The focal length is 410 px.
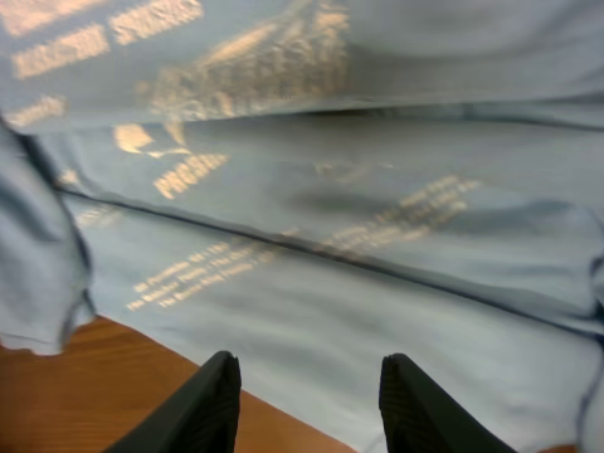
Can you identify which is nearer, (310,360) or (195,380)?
(195,380)

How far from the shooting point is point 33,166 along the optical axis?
22.2 cm

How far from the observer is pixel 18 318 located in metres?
0.24

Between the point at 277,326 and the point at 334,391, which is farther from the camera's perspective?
the point at 334,391

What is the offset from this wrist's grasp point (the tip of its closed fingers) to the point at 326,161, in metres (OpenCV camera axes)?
(0.011, -0.068, 0.115)

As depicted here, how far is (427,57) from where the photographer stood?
18.3cm

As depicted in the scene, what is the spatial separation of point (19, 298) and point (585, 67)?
0.31 metres

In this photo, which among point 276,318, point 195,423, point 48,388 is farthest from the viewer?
point 48,388

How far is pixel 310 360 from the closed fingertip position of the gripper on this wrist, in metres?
0.18

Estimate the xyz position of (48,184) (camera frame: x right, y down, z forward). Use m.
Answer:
(-0.141, -0.024, 0.228)

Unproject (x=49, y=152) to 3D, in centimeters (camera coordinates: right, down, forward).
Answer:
(-14.0, -4.1, 22.8)

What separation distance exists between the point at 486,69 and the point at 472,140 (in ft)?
0.10

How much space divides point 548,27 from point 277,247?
167 mm

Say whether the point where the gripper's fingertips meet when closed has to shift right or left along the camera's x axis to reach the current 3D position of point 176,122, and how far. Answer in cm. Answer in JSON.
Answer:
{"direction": "left", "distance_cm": 6.2}

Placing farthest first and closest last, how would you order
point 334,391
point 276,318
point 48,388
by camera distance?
point 48,388, point 334,391, point 276,318

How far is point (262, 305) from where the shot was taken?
25.4 centimetres

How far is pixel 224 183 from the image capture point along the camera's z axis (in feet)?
0.74

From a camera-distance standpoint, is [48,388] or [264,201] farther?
[48,388]

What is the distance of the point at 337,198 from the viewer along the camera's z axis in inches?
8.66

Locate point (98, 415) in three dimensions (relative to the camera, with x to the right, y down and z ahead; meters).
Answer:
(-0.169, 0.158, 0.341)

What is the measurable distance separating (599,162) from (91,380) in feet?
1.20

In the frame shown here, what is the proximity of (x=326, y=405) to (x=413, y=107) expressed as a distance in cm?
22.0

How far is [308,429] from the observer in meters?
0.32

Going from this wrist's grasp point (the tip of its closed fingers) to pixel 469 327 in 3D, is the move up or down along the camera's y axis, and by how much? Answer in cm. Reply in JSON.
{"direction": "down", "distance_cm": 2.6}

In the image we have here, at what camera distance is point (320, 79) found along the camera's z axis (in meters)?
0.19

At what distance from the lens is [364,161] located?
0.21 metres

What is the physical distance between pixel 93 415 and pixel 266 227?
24.5cm
